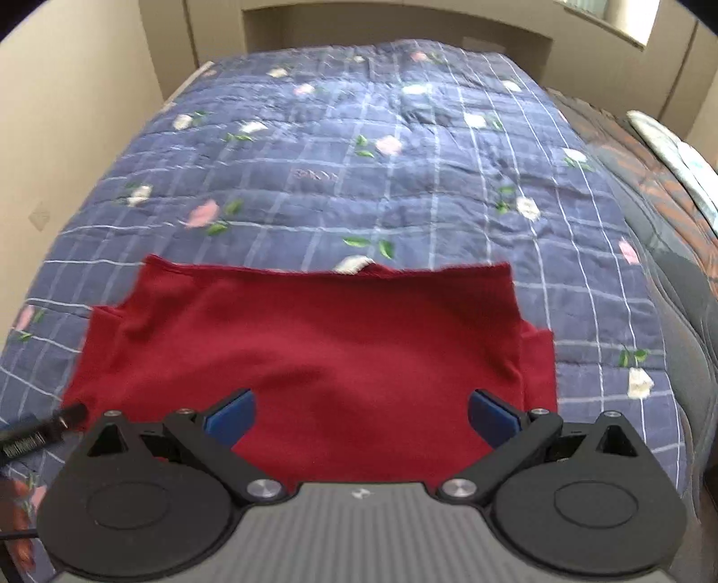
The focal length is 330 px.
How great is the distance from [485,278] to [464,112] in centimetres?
47.0

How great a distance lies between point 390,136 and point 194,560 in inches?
23.17

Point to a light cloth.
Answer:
(673,148)

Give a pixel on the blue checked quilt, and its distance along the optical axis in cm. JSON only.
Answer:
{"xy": [359, 157], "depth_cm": 48.0}

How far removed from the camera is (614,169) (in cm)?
57.8

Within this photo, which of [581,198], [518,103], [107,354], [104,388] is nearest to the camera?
[104,388]

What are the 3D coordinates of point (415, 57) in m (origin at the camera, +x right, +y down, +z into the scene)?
(0.143, -0.682, 0.694)

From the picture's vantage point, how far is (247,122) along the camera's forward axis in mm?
541

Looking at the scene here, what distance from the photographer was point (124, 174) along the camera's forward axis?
0.478m

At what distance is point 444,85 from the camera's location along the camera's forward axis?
2.029 ft

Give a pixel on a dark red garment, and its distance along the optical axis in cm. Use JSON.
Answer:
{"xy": [313, 345], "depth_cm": 30.6}

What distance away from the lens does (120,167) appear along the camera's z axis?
49.4 cm

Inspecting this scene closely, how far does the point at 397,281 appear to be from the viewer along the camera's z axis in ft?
1.028

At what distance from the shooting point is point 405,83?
0.635 meters

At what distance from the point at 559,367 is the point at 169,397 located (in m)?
0.380

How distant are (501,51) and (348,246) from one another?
78.56 inches

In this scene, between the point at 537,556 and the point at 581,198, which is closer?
the point at 537,556

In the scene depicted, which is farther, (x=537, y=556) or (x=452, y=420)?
(x=452, y=420)

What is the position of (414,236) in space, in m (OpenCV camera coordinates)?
(0.062, -0.090, 0.385)

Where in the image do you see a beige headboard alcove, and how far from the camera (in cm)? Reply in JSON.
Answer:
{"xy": [395, 27], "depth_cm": 131.7}

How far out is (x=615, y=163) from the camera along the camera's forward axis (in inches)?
23.45
